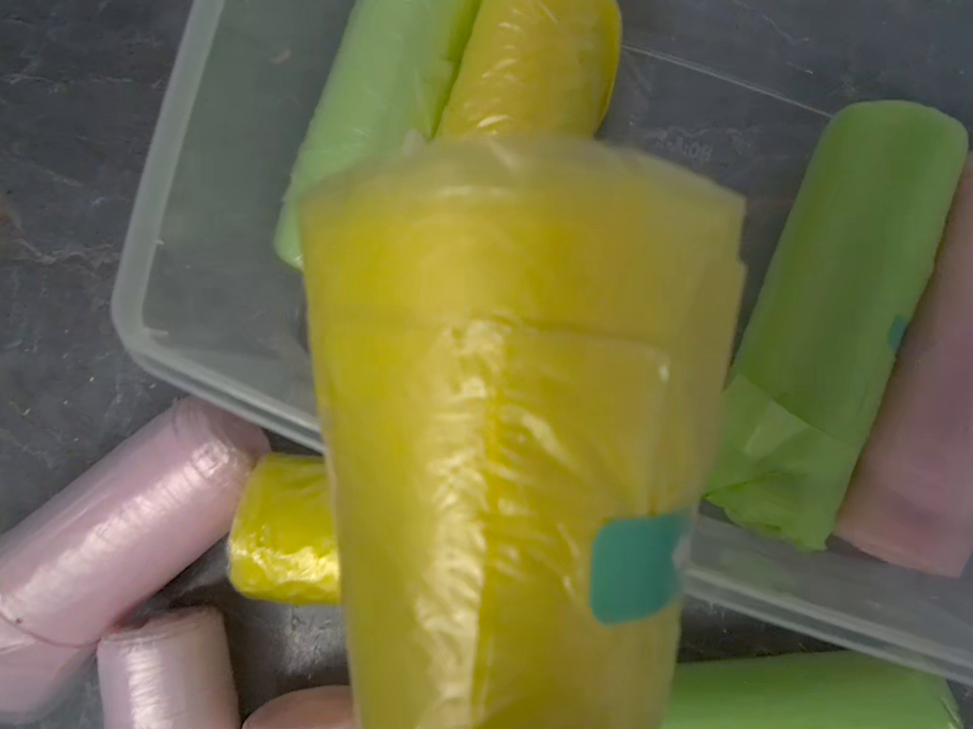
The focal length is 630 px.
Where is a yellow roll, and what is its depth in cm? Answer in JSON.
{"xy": [540, 58], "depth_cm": 21.5}
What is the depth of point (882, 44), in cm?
25.6
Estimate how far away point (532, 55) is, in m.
0.214
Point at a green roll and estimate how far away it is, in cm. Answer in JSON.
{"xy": [847, 277], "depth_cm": 21.3}
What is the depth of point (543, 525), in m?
0.064
